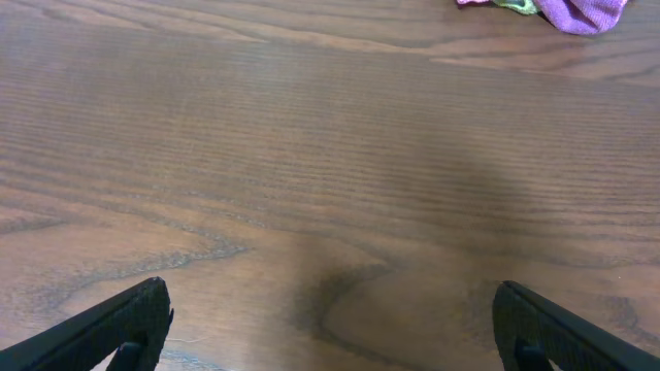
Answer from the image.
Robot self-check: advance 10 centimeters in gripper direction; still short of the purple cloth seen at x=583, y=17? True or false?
true
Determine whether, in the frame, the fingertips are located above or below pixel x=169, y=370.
above
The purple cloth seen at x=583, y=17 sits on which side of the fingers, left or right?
right
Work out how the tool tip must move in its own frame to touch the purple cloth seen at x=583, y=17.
right: 22.5 centimeters, then up: 8.4 centimeters, then forward: 25.9 centimeters
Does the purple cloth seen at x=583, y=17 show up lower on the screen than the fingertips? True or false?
false
